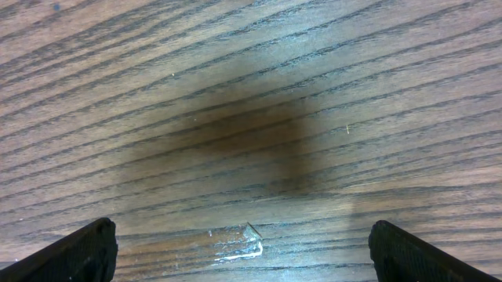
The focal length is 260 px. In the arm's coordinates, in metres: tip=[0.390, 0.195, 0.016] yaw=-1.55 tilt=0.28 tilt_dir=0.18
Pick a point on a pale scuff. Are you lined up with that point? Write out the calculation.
Pale scuff: pixel (236, 244)
Where the gripper would land: (250, 207)
Error right in the image: about -0.006 m
Error up in the image: about -0.019 m
Image right, in the arm's axes = (cos(yaw), sin(yaw)) = (cos(-1.55), sin(-1.55)) = (0.021, -1.000)
Image up, in the arm's axes = (-sin(yaw), cos(yaw)) = (1.000, 0.021)
Move = error right * image right + error up * image up = -0.006 * (0.021, -1.000) + (-0.019) * (1.000, 0.021) = (-0.019, 0.006) m
Goal = tip + move = (0.390, 0.195) + (-0.019, 0.006) = (0.371, 0.201) m
Length of the move = sqrt((-0.019)^2 + 0.006^2) = 0.01992 m
Lined up (within 0.02 m)? 0.01992 < 0.02, so yes
